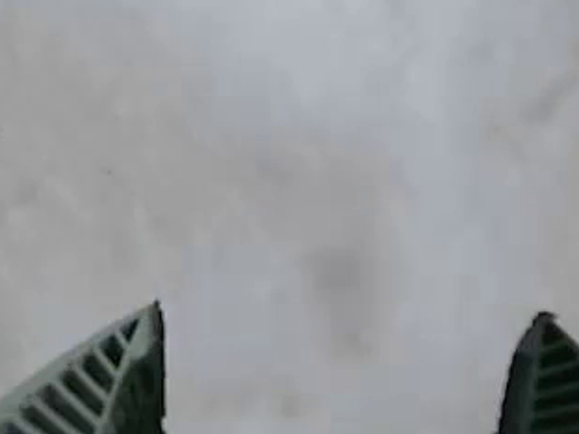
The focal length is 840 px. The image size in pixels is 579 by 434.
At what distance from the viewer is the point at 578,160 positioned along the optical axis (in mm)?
161

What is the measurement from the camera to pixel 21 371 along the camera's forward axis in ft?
0.509

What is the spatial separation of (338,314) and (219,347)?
2.3 centimetres

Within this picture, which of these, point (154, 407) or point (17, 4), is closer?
point (154, 407)

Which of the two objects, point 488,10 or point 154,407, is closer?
point 154,407

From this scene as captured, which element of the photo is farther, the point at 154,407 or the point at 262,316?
the point at 262,316

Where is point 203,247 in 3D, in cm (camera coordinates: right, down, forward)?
(-1.6, 0.6, 15.7)

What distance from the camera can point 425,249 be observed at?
0.159 metres

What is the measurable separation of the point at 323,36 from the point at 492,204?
4.4 centimetres

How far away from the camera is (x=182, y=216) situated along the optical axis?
0.515 ft

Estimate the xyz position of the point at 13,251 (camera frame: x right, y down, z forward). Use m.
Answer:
(-0.052, 0.007, 0.155)

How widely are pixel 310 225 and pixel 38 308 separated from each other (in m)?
0.054

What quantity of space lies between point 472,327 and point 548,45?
0.054m

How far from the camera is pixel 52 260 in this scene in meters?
0.156

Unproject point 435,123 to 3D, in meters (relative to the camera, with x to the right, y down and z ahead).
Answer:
(0.027, -0.018, 0.159)

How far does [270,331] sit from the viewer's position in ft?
0.517

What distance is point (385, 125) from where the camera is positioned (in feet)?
0.521

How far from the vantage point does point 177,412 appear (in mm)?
157

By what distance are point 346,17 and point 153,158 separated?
45 millimetres

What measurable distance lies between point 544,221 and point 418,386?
38 mm

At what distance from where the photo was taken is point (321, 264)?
15.8cm
